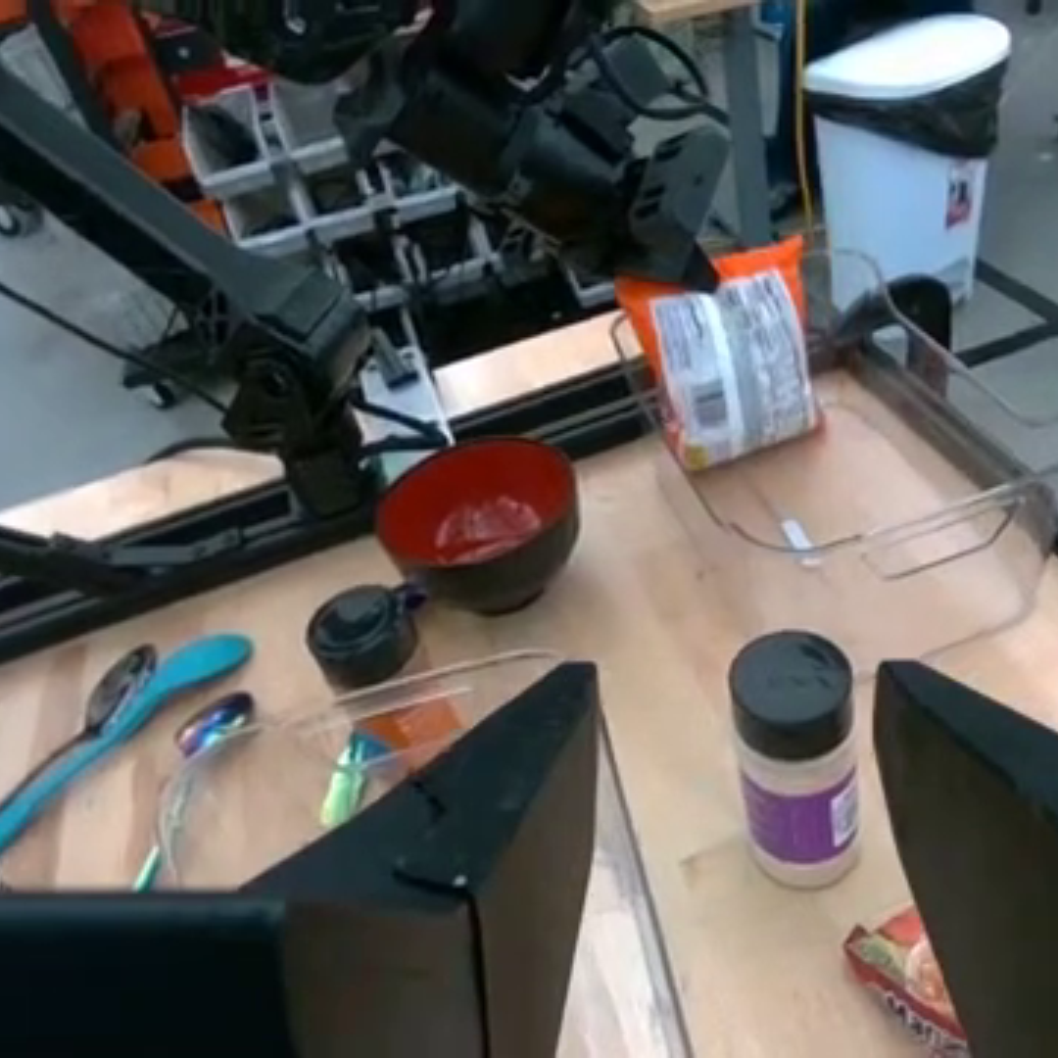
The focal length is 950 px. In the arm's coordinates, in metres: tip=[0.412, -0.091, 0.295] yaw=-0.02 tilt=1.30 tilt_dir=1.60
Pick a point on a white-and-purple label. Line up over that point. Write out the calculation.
White-and-purple label: pixel (803, 824)
Spot straight below the gripper: below the image
Offset right in the image ≈ 0.009 m
Offset up in the image ≈ 0.150 m
Image right, in the arm's axes = (cos(yaw), sin(yaw)) = (cos(-0.02), sin(-0.02)) = (1.000, -0.020)
Image up, in the arm's axes = (-sin(yaw), cos(yaw)) = (0.020, 1.000)
Move = offset right × image right + offset up × image up = 0.009 × (1.000, -0.020) + 0.150 × (0.020, 1.000) = (0.012, 0.150) m
Target = tip + move = (0.412, -0.091) + (0.012, 0.150) = (0.424, 0.059) m
Distance to move = √(0.012² + 0.150²) = 0.150 m
Lined up already (within 0.02 m)? 0.150 ≥ 0.02, so no
